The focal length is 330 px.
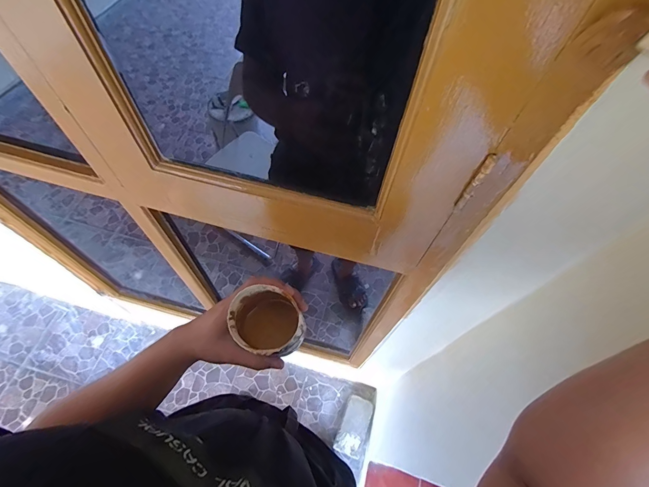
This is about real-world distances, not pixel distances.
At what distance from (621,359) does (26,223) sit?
1186 mm

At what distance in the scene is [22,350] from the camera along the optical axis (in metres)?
1.465

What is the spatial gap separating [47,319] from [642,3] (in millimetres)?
2040

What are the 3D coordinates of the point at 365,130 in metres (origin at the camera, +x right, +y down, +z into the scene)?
(0.040, -0.110, 0.323)

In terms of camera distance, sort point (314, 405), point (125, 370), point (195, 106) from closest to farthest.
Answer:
point (125, 370) < point (314, 405) < point (195, 106)

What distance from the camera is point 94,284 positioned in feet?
3.812

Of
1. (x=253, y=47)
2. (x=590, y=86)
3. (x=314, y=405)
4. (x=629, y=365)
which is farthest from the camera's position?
(x=314, y=405)

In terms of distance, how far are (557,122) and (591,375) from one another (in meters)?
0.183

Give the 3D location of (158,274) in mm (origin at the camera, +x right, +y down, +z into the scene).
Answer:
(-840, 155, 1676)

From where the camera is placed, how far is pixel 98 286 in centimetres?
117.5

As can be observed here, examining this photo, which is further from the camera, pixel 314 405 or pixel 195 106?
pixel 195 106

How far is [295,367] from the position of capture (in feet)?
4.841

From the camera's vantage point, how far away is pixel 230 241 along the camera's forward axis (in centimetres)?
179.9

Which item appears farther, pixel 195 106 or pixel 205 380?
pixel 195 106

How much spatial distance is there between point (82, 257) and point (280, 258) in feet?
2.832

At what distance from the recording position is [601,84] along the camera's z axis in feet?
0.723

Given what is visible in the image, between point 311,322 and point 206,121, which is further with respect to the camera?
point 206,121

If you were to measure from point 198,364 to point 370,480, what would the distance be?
2.721 feet

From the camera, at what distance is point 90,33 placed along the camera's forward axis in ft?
0.996

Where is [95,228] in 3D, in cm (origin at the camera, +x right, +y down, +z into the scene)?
(-125.0, -8.2, 180.5)

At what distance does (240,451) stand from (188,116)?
7.847 ft

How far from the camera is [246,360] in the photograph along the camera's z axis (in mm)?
352

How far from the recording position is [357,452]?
1.272m
